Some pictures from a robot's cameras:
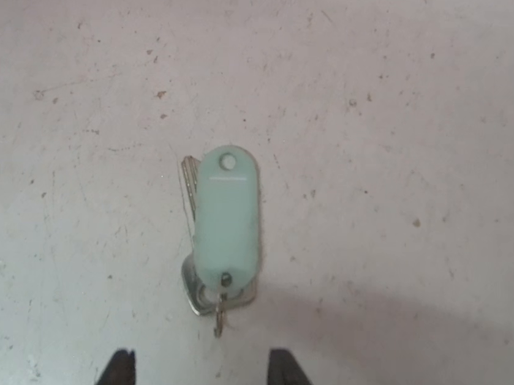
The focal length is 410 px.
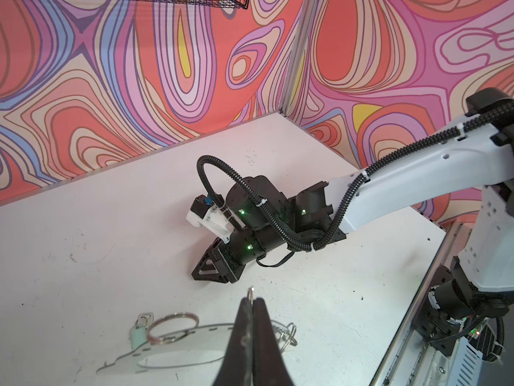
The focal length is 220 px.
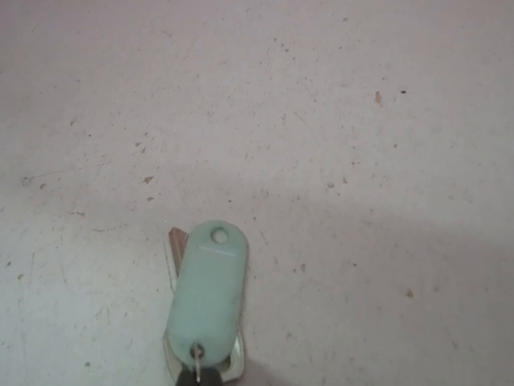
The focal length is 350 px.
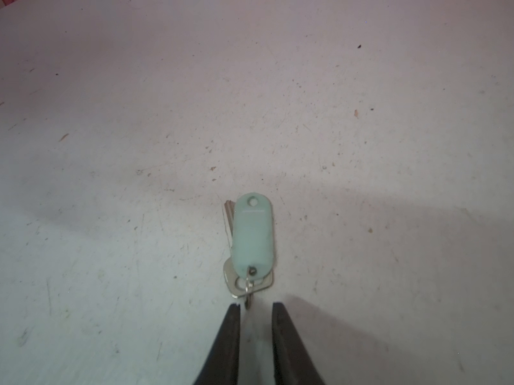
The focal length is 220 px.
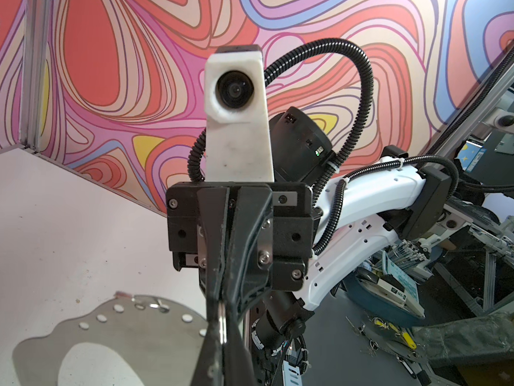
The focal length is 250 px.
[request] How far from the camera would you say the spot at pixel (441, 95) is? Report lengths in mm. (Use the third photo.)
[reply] 181 millimetres
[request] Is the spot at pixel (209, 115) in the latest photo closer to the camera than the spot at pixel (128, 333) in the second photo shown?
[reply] yep
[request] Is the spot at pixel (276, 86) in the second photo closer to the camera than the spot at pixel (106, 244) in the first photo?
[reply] nope
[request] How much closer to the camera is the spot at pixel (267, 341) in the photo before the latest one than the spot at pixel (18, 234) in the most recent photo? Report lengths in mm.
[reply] 327 millimetres
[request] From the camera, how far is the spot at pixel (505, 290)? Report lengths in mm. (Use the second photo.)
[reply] 365 millimetres
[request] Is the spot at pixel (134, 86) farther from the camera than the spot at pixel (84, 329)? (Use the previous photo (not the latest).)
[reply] yep
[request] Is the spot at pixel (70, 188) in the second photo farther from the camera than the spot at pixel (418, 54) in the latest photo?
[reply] nope
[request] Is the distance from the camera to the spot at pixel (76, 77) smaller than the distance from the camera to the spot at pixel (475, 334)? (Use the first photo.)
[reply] nope
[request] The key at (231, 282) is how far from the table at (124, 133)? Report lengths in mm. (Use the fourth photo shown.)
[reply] 151 millimetres
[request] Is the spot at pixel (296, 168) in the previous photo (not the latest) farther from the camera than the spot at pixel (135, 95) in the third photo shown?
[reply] nope
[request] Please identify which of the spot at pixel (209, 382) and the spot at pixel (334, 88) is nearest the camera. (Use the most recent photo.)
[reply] the spot at pixel (209, 382)
